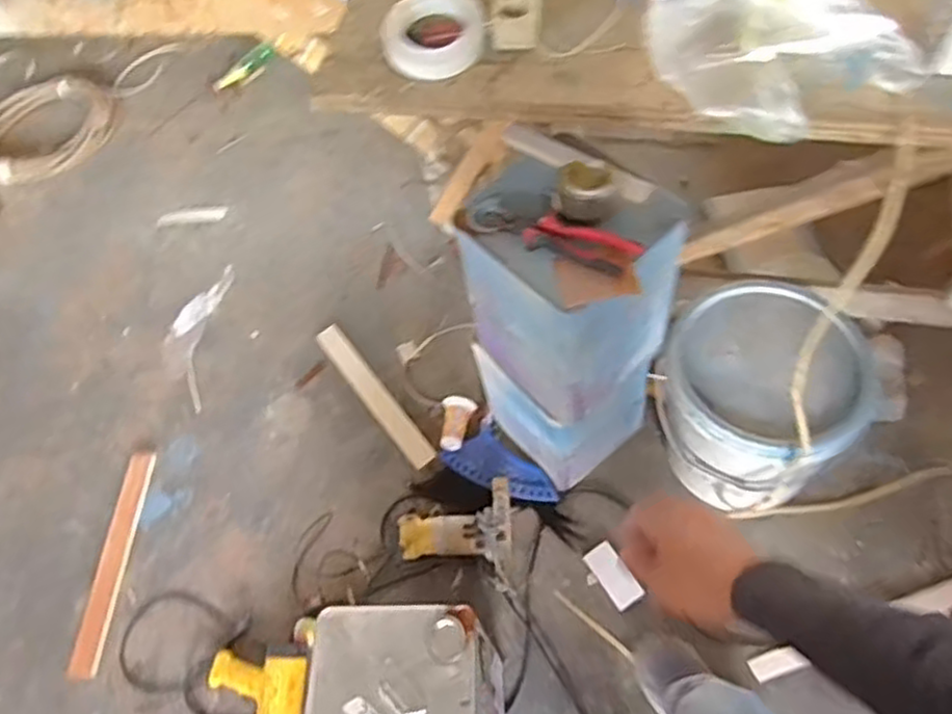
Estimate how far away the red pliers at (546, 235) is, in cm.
93.4
